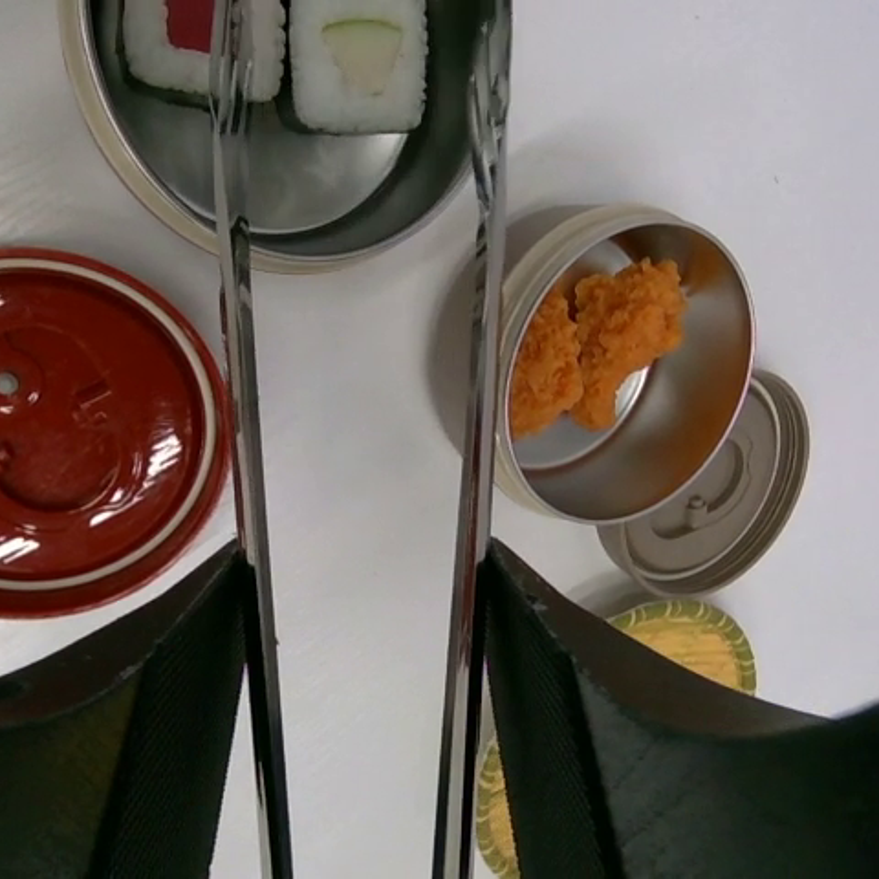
- Am I to the right of the lunch box at (328, 184), meaning I should slide left?
- yes
- Compute the distance along the gripper's forward axis from the finger tips to the lunch box at (328, 184). Answer in a sentence.
- Moving straight along its axis, the tool tip reaches the level of the lunch box at (328, 184) after 13.6 cm.
- Sighting down the gripper, is the red lid at (17, 431) within 4.8 cm of that line?
- no
- My fingers vs the yellow woven plate at (693, 641): how far apart, left to right? Answer in a sentence.
- The left-right offset of the yellow woven plate at (693, 641) with respect to the end effector is 16.7 cm to the right.
- How far does the arm still need to advance before the fingertips are even with the red lid at (17, 431)? Answer in a sentence.
- The approach-axis offset between the TCP and the red lid at (17, 431) is 6.7 cm.
- Is the separation between the small steel tin at (674, 460) and the tool tip below 44 cm?
- yes
- how much do we shift the wrist sideways to center the fingers on the grey lid at (748, 497)
Answer in a sentence.
- Taken left-right from the claw, the grey lid at (748, 497) is located 19.1 cm to the right.
